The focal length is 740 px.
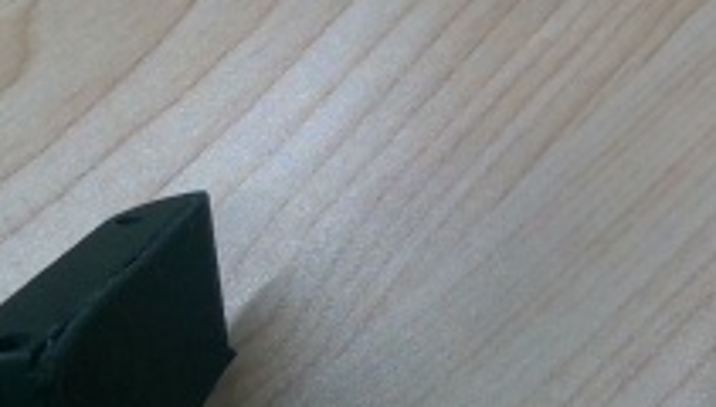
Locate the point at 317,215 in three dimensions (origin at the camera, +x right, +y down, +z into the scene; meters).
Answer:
(-0.006, 0.002, 0.113)

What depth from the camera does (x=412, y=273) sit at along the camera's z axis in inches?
4.18

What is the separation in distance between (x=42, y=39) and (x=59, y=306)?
0.259 feet

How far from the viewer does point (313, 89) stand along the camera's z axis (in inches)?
4.84

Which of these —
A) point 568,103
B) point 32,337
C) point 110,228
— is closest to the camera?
point 32,337

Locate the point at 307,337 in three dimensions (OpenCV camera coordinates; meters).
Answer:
(-0.007, 0.019, 0.104)

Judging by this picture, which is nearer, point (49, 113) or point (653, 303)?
point (653, 303)

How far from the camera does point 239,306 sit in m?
0.108

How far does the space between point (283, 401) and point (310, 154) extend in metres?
0.038

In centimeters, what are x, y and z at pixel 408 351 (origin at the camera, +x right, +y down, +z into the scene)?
(0.7, 2.0, 10.1)

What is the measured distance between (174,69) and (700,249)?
0.089 m

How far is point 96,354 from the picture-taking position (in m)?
0.070

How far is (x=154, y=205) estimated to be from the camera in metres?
0.093

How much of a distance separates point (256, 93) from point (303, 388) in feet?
0.162

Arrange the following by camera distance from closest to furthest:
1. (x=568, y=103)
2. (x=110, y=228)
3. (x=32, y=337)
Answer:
1. (x=32, y=337)
2. (x=110, y=228)
3. (x=568, y=103)

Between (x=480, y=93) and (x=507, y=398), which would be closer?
(x=507, y=398)

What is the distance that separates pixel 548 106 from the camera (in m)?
0.116

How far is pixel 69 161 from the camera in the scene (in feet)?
0.403

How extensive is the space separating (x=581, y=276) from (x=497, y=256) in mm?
13

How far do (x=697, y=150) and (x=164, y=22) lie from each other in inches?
3.61

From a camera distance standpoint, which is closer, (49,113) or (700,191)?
(700,191)

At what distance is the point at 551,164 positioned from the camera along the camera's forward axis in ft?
0.364

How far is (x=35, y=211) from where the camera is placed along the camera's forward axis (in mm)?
119
